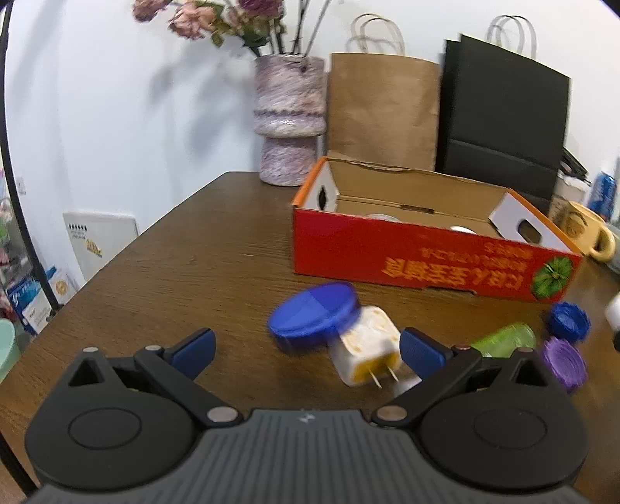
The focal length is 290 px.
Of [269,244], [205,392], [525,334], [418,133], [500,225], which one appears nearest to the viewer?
[205,392]

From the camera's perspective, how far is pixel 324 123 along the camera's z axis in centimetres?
48.4

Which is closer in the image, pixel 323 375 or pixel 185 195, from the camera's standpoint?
pixel 323 375

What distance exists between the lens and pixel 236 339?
0.211 metres

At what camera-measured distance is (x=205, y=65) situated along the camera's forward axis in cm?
51.2

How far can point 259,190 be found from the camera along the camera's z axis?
0.493 m

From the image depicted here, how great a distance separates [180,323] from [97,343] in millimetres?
79

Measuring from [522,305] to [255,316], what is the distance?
278mm

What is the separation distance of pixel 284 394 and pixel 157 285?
172 millimetres

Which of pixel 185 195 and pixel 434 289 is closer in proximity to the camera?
pixel 434 289

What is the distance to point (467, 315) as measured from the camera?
239 millimetres

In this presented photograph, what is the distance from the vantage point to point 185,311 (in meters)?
0.233

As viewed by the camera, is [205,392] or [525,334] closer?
[205,392]

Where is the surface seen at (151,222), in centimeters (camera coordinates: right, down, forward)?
(-46.2, -10.7, 75.7)

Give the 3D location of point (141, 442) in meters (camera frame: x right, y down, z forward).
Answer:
(-0.034, 0.038, 0.043)

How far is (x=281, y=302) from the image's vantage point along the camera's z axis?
0.825 feet

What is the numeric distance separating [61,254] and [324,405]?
4.389ft

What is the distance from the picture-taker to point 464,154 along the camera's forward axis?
0.424 meters

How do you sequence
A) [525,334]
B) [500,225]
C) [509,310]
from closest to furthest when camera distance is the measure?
1. [525,334]
2. [509,310]
3. [500,225]

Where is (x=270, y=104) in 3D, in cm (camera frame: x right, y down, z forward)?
(-6.3, -25.5, 42.8)

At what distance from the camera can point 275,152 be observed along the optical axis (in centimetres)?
48.9

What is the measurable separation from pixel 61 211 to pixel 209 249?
99.0 cm

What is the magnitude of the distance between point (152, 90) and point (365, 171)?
0.564m
